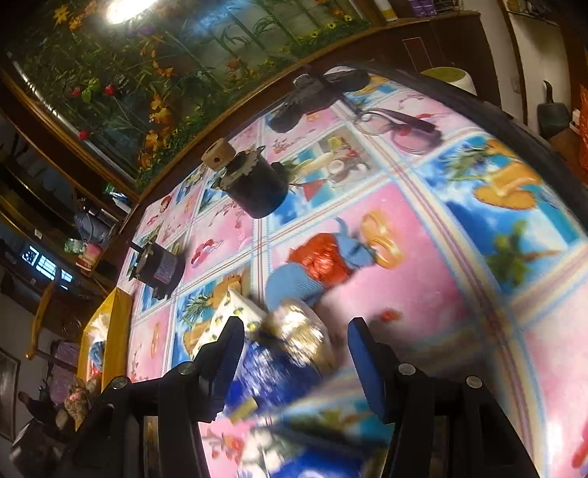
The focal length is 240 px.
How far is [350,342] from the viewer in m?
0.112

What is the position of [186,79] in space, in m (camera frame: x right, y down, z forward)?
(-0.579, -0.878, 0.993)

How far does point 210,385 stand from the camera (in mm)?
67

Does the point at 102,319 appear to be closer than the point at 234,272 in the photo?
No

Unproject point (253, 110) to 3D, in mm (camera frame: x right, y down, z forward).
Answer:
(-211, -675, 1115)

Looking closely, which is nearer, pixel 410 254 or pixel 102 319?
pixel 410 254

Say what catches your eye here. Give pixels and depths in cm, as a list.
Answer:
- crinkly bag [291,341]: 12.1 cm

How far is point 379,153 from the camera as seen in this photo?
0.216 metres

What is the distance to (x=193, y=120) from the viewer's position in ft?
3.877

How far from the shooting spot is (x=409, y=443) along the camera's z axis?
3.8 centimetres

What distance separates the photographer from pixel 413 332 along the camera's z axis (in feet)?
0.376

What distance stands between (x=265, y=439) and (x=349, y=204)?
0.187 meters

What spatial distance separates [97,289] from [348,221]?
2586 mm

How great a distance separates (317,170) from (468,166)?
6.39 inches

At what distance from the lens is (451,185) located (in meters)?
0.147

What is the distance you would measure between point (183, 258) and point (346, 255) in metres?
0.277

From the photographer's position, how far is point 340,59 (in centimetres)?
93.8

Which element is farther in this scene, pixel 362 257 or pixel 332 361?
pixel 362 257
